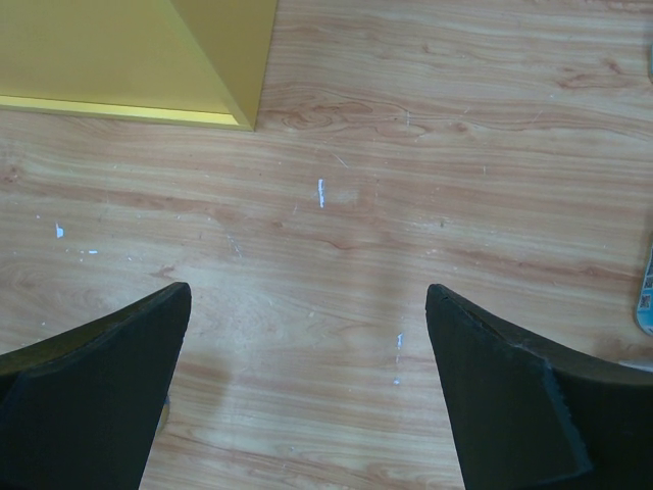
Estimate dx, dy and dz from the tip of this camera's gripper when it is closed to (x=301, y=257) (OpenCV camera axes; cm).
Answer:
(-1.3, -0.6, 19.7)

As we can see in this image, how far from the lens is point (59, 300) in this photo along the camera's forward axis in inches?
14.33

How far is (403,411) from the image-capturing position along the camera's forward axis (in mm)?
317

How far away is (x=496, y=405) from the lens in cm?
9.1

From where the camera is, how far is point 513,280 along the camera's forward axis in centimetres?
32.4

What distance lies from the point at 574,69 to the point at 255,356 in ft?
1.23

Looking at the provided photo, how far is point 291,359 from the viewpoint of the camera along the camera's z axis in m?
0.33

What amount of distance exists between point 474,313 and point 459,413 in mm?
30

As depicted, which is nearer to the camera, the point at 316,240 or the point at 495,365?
the point at 495,365

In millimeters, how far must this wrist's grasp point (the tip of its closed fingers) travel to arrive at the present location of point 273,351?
204

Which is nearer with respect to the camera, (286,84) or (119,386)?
(119,386)

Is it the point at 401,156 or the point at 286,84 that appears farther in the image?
the point at 286,84

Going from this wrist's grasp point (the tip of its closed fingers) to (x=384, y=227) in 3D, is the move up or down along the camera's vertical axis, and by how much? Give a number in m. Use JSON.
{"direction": "up", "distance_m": 0.033}

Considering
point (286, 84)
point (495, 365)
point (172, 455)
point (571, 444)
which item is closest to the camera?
point (571, 444)

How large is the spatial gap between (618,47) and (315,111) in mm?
272

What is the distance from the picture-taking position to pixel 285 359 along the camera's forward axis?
33.4 cm

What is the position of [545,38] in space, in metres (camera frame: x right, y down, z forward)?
(0.200, -0.184, 0.353)

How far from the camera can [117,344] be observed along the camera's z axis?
3.87 inches

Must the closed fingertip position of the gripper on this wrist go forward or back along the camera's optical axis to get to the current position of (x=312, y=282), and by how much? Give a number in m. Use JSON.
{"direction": "forward", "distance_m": 0.193}

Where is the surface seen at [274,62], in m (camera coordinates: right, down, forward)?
(-0.047, -0.172, 0.378)

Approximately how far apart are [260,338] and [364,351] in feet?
0.29

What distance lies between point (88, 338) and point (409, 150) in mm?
308

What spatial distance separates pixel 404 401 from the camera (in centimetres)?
31.9

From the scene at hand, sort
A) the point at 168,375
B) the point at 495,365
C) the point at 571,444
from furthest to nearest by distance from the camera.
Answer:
the point at 168,375
the point at 495,365
the point at 571,444

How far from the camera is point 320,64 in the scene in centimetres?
37.3

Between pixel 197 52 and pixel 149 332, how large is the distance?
20.5 centimetres

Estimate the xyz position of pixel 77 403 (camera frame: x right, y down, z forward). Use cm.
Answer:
(-5.2, 3.4, 8.2)
